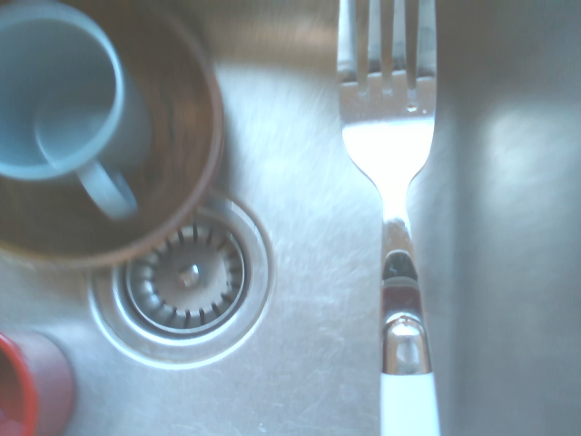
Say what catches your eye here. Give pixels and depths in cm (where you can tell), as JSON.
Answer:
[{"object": "fork", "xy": [389, 154]}, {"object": "drain", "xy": [186, 277], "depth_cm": 36.9}]

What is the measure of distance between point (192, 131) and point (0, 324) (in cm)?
16.9

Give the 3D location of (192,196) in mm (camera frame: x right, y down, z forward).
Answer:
(-55, -9, 302)

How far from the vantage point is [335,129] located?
0.354 meters

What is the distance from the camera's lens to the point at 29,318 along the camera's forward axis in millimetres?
344

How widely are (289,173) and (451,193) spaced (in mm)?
101

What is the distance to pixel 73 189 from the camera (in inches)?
13.51

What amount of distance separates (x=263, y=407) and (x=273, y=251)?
9.4 centimetres

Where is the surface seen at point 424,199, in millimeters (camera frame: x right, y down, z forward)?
(83, -9, 344)

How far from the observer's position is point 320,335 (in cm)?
33.7

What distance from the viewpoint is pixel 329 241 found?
34.6 cm

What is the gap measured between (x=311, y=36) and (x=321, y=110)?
1.91 inches

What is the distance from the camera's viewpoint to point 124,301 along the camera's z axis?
13.87 inches

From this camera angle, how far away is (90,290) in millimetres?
348

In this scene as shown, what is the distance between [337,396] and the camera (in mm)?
330
